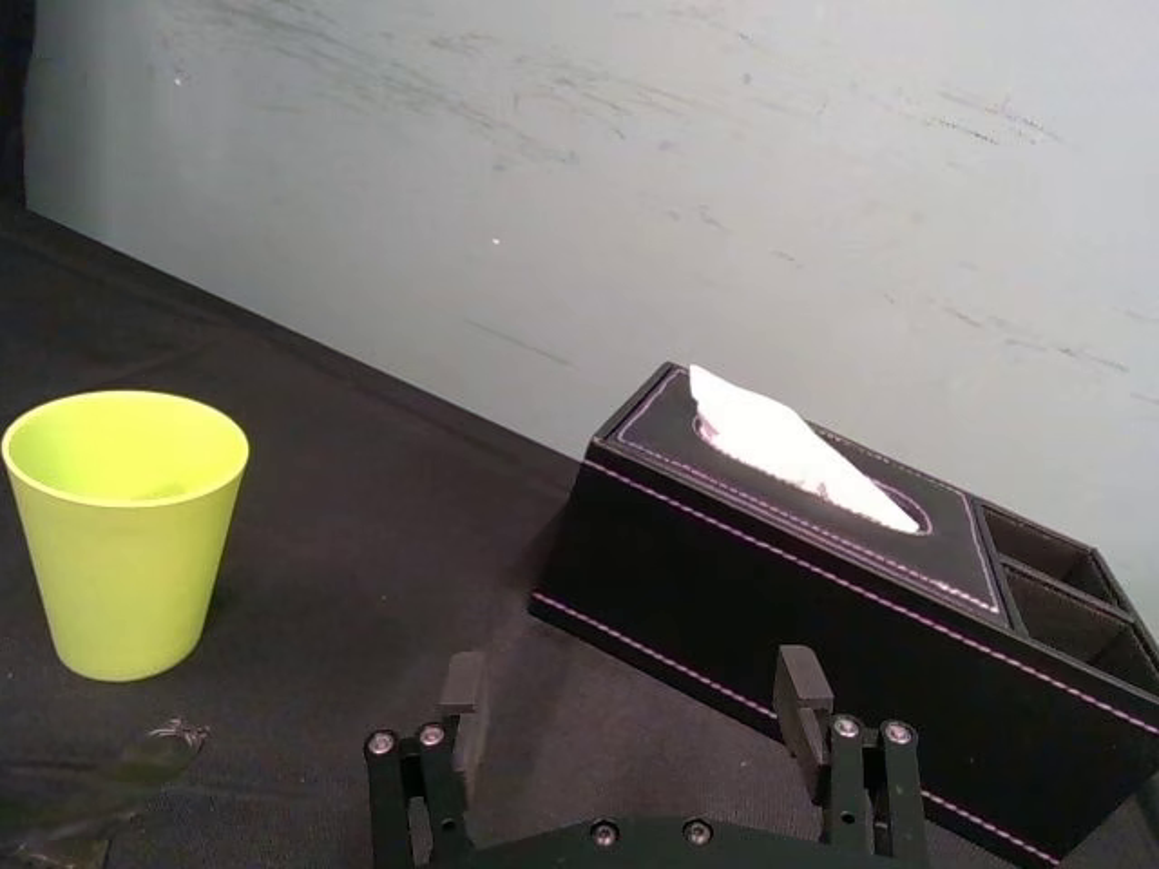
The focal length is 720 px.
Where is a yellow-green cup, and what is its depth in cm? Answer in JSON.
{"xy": [127, 533], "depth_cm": 19.8}
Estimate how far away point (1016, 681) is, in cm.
25.8
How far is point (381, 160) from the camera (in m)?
0.71
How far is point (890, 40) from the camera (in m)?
0.54
